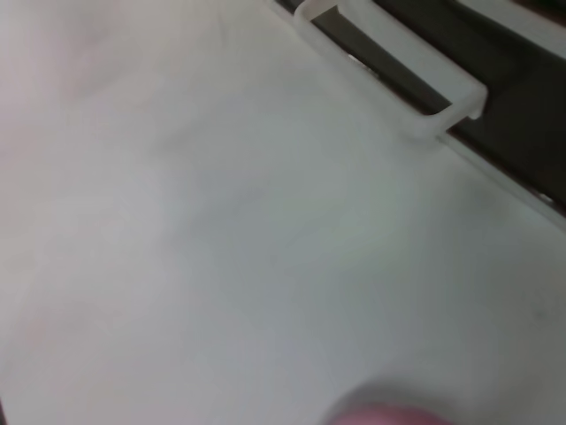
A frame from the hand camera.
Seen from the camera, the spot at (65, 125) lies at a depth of 35.9 cm.
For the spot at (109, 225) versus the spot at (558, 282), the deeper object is the spot at (109, 225).
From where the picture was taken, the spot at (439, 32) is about 21.8 cm away.
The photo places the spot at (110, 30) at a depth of 39.6 cm.
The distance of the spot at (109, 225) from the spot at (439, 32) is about 20.0 cm.
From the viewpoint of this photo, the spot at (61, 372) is 28.2 cm away.
